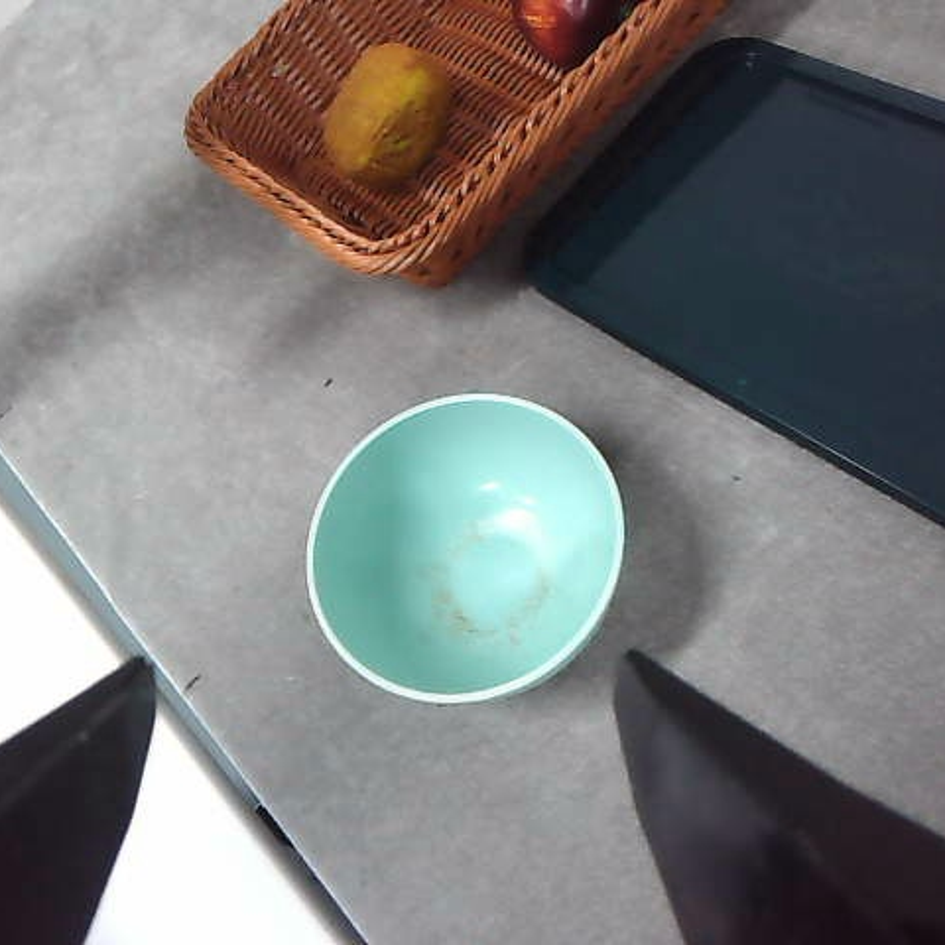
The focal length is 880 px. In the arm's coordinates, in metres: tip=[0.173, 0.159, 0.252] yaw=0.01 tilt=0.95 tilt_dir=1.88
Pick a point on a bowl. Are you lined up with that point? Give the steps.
Bowl: at (467, 536)
Where the gripper would land if lowered vertically: (634, 865)
Error right in the picture ≈ -0.050 m
Error up in the picture ≈ 0.128 m
Picture right, in the arm's axes = (cos(yaw), sin(yaw)) = (cos(0.01), sin(0.01)) = (1.000, 0.010)
Picture up, in the arm's axes = (-sin(yaw), cos(yaw)) = (-0.010, 1.000)
Move = error right · picture right + error up · picture up = -0.050 · (1.000, 0.010) + 0.128 · (-0.010, 1.000) = (-0.051, 0.128) m
New position = tip + move = (0.173, 0.159) + (-0.051, 0.128) = (0.122, 0.287) m
Distance to move = √((-0.051)² + 0.128²) = 0.138 m
Lined up (within 0.02 m)? 0.138 ≥ 0.02, so no
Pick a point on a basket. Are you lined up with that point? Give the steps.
Basket: at (440, 217)
Where the gripper would land if lowered vertically: (634, 865)
Error right in the picture ≈ -0.037 m
Error up in the picture ≈ 0.246 m
Picture right, in the arm's axes = (cos(yaw), sin(yaw)) = (cos(0.01), sin(0.01)) = (1.000, 0.010)
Picture up, in the arm's axes = (-sin(yaw), cos(yaw)) = (-0.010, 1.000)
Move = error right · picture right + error up · picture up = -0.037 · (1.000, 0.010) + 0.246 · (-0.010, 1.000) = (-0.039, 0.246) m
New position = tip + move = (0.173, 0.159) + (-0.039, 0.246) = (0.134, 0.405) m
Distance to move = √((-0.039)² + 0.246²) = 0.249 m
Lined up (within 0.02 m)? 0.249 ≥ 0.02, so no
